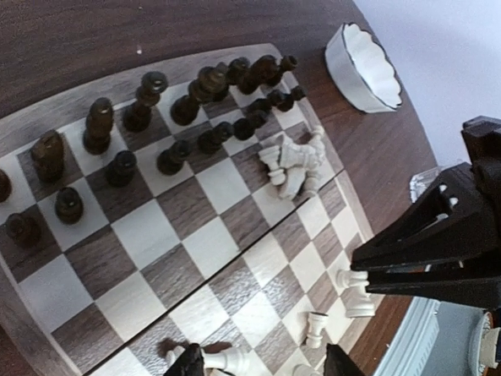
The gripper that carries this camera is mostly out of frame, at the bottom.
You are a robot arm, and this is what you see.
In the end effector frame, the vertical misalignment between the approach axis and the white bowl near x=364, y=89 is 3.7 inches up.
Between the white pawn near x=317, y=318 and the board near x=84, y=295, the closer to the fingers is the board.
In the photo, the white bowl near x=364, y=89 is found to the right of the gripper.
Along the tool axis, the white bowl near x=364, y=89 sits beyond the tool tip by 11.0 inches.
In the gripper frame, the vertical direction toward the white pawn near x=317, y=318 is down.
